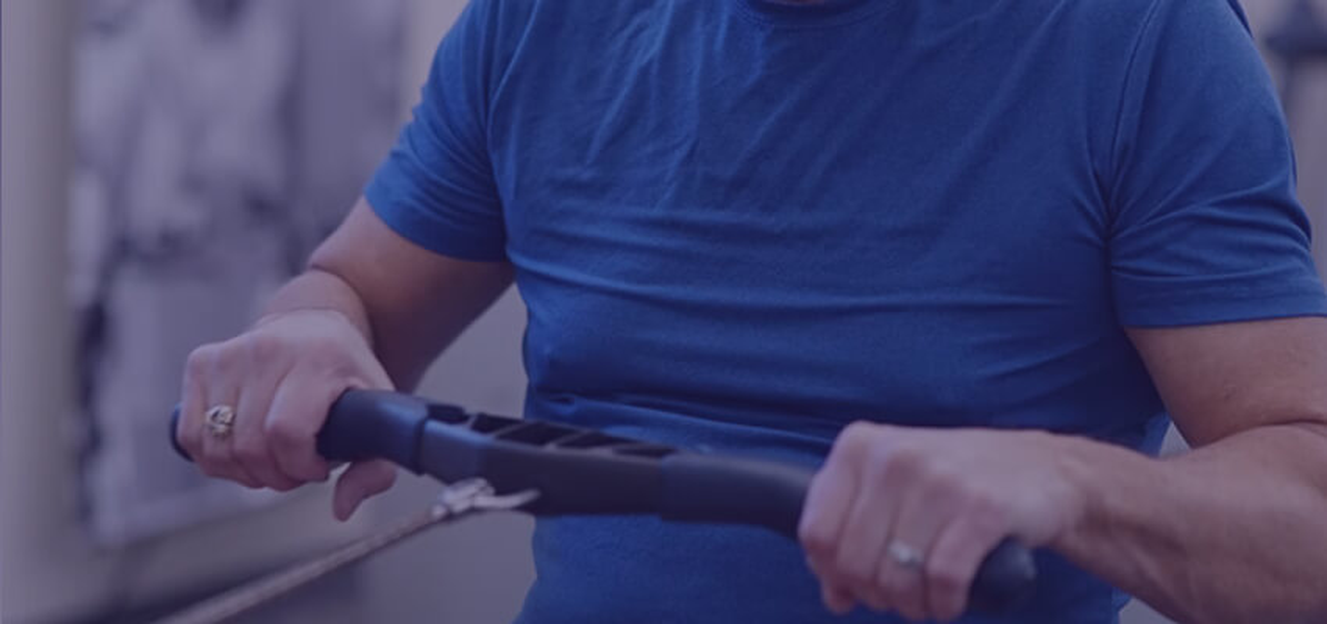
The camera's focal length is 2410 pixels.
length the black handle grip near x=601, y=471 please Answer: roughly 0.47 metres
Tell me the distance from the viewpoint to the black handle grip near x=601, y=471. Answer: roughly 1.29 metres
